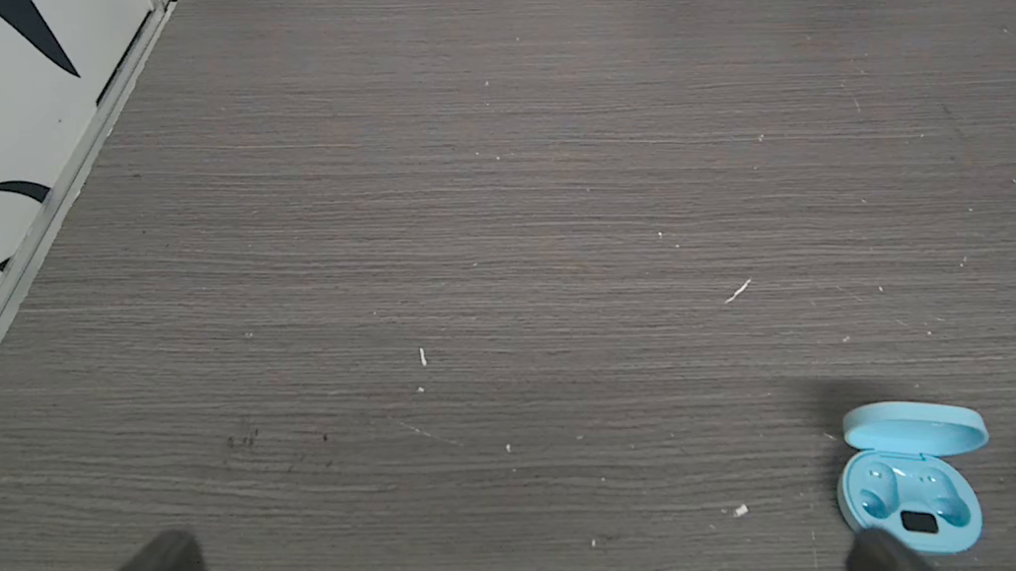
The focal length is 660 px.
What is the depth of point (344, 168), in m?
0.46
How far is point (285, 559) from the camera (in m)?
0.30
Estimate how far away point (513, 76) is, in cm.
51.6
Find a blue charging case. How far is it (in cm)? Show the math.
Position in the image: (908, 494)
Edges: (841, 472), (965, 481)
Size in pixels = √((965 − 841)² + (481 − 472)²) = 124 px
Actual size ≈ 5.6 cm
Depth = focal length × actual size / size in pixels = 660 × 5.6 / 124 = 29.8 cm
